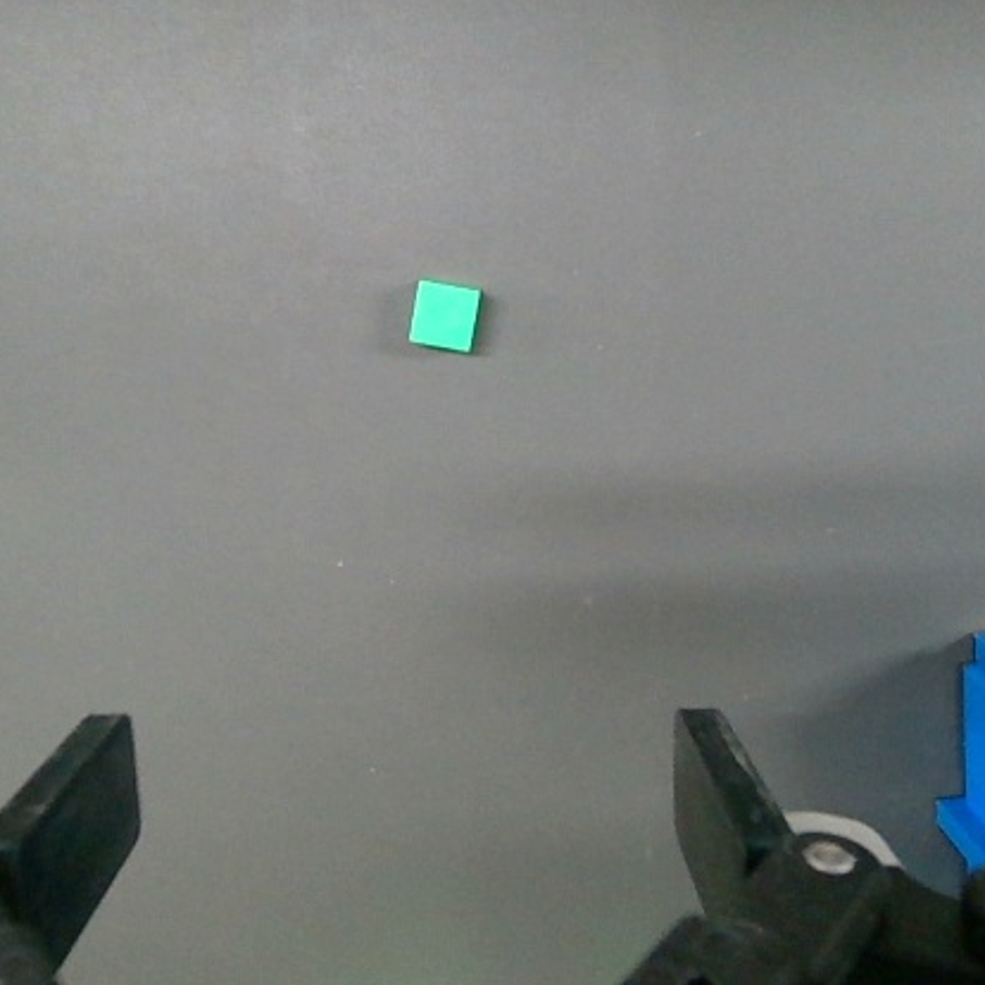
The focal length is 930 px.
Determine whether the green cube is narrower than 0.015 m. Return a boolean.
false

